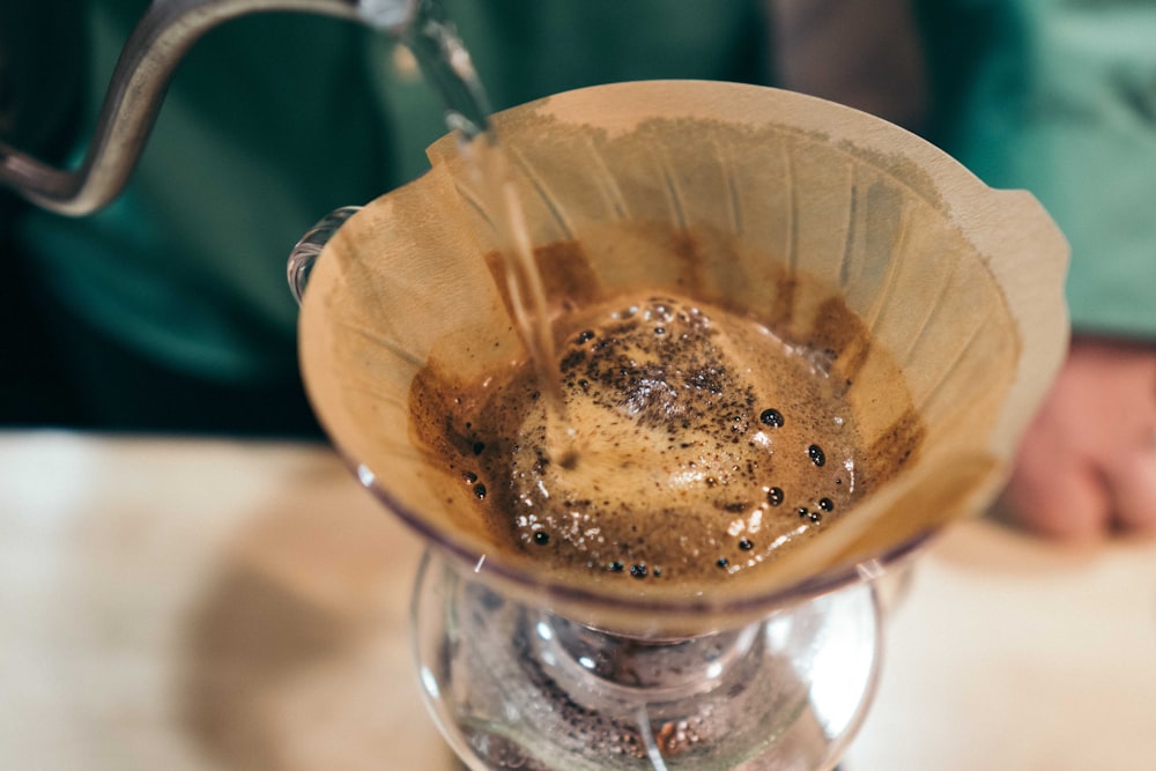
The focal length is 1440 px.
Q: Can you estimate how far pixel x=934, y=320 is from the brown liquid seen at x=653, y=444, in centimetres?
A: 5.1 centimetres.
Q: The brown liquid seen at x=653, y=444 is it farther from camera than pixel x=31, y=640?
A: No.
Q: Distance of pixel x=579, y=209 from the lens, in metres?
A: 0.250 metres.
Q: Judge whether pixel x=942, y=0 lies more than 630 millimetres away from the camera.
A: No.
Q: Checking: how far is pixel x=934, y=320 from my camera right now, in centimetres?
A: 22.8 centimetres.
